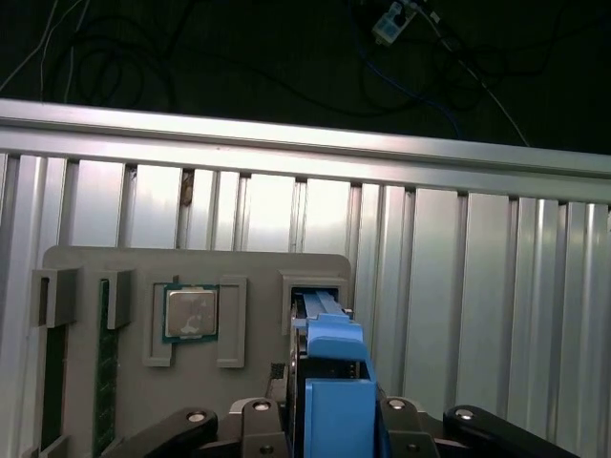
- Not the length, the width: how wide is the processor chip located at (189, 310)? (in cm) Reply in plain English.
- For the processor chip located at (189, 310), the width is 3 centimetres.
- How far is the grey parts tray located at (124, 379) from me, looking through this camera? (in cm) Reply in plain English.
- The distance between the lens and the grey parts tray located at (124, 379) is 25 centimetres.
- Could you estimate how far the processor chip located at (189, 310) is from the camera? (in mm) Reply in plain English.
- Seen from the camera, the processor chip located at (189, 310) lies at a depth of 244 millimetres.
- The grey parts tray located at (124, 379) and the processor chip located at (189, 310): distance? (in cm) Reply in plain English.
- Measured point to point, the grey parts tray located at (124, 379) and the processor chip located at (189, 310) are 7 centimetres apart.
